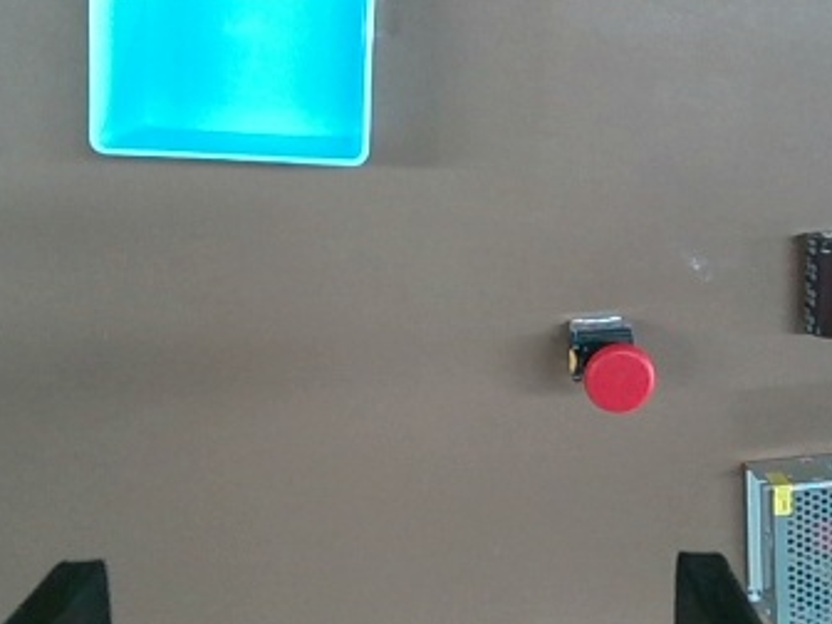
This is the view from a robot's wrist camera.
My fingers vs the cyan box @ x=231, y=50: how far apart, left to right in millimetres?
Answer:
left: 122
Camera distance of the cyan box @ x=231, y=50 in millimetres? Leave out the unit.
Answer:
558
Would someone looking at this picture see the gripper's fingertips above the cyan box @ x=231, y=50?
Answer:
no
